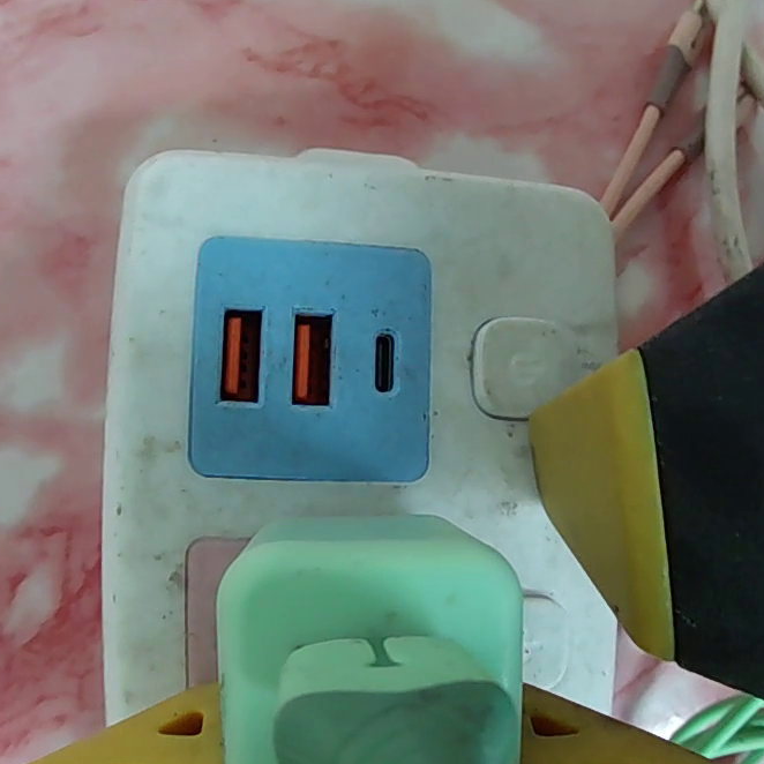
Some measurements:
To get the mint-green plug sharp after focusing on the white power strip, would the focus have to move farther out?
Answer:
no
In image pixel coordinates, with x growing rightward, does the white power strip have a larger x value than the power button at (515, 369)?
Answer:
no
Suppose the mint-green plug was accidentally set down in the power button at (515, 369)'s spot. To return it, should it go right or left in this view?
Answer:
left
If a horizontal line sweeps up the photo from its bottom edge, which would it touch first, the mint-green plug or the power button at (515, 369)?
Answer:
the mint-green plug
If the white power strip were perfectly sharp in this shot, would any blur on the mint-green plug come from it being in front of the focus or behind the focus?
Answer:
in front of the focus
